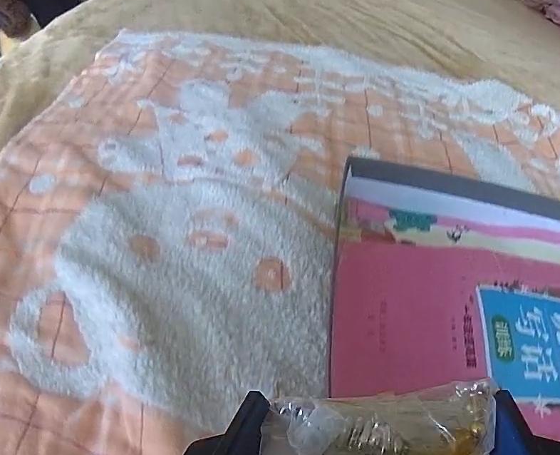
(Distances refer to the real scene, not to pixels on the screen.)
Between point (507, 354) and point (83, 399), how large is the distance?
24.8 centimetres

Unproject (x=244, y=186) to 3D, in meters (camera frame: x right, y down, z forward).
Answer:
(-0.027, -0.031, 0.331)

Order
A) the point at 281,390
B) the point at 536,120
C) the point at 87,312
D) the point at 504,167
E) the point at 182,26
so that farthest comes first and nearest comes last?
1. the point at 182,26
2. the point at 536,120
3. the point at 504,167
4. the point at 87,312
5. the point at 281,390

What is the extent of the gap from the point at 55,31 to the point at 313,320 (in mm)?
657

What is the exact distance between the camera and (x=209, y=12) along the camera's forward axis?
2.192 feet

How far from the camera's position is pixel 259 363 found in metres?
0.227

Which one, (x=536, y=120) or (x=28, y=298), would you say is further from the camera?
(x=536, y=120)

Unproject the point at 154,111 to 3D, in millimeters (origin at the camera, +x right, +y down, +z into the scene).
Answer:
(-123, -111, 399)

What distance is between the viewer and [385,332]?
0.243m

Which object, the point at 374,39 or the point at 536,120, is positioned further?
the point at 374,39

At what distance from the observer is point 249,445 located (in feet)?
0.304

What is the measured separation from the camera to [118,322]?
0.750 feet

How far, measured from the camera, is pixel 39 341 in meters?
0.226

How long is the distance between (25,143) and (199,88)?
0.185 m

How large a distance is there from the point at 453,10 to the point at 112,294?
1015mm

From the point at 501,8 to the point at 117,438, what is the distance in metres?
1.433

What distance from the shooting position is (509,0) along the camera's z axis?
1331 millimetres

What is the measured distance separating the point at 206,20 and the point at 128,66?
223mm

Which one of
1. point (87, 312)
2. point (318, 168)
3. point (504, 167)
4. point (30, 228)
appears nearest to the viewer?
point (87, 312)

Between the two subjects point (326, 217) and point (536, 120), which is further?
point (536, 120)

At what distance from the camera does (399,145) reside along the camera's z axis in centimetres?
39.7

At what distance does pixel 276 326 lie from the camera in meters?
0.246

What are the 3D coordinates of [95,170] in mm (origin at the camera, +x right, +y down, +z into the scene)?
(-150, -49, 333)
